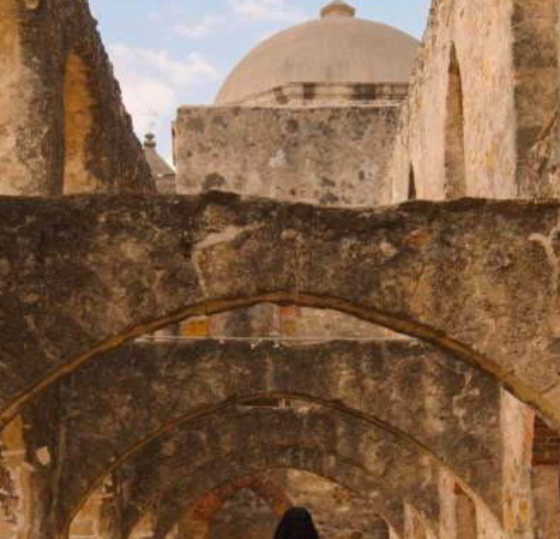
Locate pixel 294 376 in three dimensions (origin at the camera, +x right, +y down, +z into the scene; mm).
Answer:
(104, 789, 8802)

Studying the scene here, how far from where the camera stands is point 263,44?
24830 mm

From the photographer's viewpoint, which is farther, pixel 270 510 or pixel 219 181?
pixel 270 510

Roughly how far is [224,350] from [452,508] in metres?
3.47

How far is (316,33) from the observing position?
78.3 ft

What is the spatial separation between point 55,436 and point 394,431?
2522mm

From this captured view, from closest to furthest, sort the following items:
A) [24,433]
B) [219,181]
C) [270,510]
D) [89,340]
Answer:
[89,340] < [24,433] < [219,181] < [270,510]

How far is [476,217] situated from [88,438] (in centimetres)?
381

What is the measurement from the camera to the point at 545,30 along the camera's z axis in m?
7.71

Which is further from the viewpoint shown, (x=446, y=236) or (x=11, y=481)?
(x=11, y=481)

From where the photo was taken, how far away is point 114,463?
8396 mm

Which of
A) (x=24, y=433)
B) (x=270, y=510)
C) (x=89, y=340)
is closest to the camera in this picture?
(x=89, y=340)

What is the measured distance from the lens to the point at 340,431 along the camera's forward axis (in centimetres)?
1193

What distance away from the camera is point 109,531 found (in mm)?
10989

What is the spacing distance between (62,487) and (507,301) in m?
3.96

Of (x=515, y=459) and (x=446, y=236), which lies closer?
(x=446, y=236)

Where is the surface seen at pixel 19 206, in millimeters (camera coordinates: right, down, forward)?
(-1252, -300, 5718)

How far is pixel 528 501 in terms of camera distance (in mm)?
7583

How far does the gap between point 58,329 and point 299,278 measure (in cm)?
116

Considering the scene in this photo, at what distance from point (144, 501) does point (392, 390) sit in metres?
3.76

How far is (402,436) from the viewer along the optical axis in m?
8.93

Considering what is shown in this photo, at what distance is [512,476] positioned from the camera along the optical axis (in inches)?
319

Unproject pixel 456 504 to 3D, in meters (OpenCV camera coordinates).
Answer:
(1.64, 2.18, 10.99)
